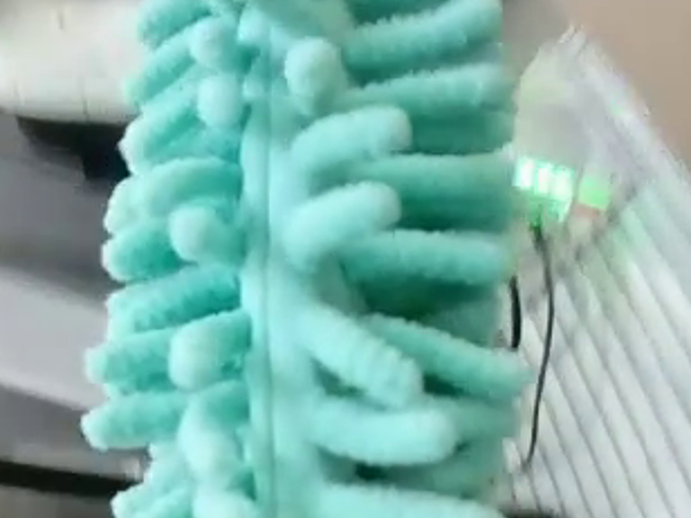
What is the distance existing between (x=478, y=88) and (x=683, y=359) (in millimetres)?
671

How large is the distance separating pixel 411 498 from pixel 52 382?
2.326ft

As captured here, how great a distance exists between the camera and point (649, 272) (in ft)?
2.517

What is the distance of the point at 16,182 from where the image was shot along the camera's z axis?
131.15 inches

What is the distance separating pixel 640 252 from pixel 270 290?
74.6cm

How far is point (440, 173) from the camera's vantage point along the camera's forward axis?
11.1 centimetres

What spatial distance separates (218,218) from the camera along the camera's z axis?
11.3cm

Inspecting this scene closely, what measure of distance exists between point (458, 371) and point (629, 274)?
0.741 metres

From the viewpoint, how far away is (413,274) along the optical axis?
10.8cm

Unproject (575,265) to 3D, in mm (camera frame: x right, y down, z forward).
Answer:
(252, 7, 860)

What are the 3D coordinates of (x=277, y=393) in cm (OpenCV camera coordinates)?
(-0.9, 1.7, 10.3)

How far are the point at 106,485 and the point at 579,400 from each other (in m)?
0.515

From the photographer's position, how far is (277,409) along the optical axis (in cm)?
10.2

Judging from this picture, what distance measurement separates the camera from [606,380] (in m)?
0.788

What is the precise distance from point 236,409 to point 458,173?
0.044m

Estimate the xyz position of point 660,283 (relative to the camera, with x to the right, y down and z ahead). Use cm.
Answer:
(31.0, 2.3, 75.2)

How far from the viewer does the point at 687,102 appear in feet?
1.924

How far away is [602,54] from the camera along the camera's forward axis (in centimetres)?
68.1
